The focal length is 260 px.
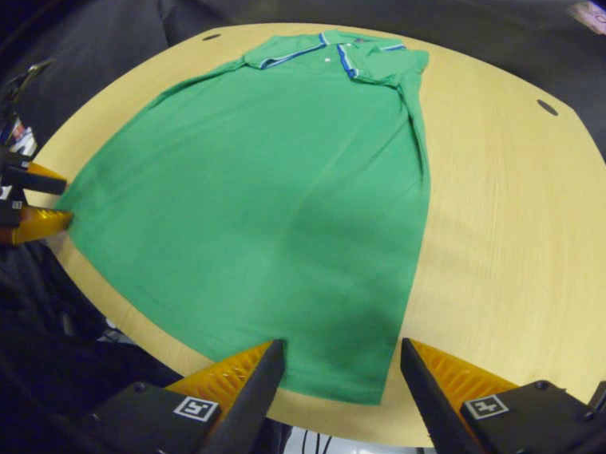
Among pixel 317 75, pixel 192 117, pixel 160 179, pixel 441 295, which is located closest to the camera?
pixel 441 295

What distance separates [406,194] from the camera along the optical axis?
7.34 inches

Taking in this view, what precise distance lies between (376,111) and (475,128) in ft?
0.404

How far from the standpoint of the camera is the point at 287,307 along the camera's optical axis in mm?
152

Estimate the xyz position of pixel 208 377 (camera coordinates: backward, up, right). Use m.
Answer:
(-0.095, -0.078, -0.047)

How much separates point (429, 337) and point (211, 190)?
0.204 metres

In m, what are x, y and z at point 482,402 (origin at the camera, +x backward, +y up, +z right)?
(-0.052, -0.070, 0.059)

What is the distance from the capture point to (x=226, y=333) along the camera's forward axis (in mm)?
147

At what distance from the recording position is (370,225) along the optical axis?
0.574ft

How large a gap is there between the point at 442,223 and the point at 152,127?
1.126 ft

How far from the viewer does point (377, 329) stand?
0.458ft

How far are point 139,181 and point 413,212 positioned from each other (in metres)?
0.256

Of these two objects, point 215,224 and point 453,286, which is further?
point 215,224

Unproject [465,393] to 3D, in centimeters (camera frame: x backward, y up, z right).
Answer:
(-6.6, -7.6, 6.2)

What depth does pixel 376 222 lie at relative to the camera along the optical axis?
17.6 centimetres

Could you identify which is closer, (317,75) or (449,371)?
(449,371)

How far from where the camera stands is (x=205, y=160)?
222 millimetres

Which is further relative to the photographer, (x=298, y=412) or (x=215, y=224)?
(x=215, y=224)

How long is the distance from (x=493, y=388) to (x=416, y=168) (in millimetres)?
192

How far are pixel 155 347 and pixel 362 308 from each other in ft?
0.505

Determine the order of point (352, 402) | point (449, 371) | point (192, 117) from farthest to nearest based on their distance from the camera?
point (192, 117) → point (352, 402) → point (449, 371)

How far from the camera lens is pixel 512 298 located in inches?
5.32

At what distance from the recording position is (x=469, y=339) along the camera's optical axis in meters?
0.127
